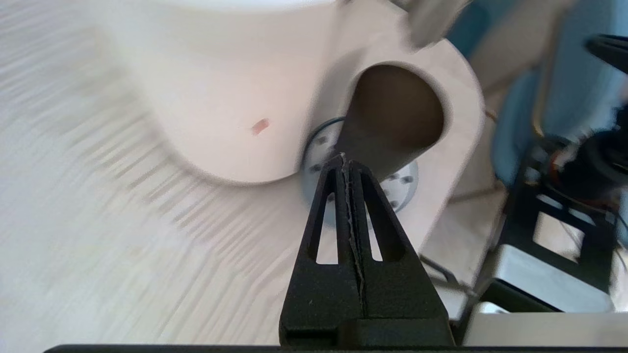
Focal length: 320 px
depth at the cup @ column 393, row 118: 24.1 centimeters
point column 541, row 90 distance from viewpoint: 80.6 centimeters
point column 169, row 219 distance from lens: 34.6 centimeters
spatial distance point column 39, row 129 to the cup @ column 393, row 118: 39.4 centimeters
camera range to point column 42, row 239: 31.9 centimeters
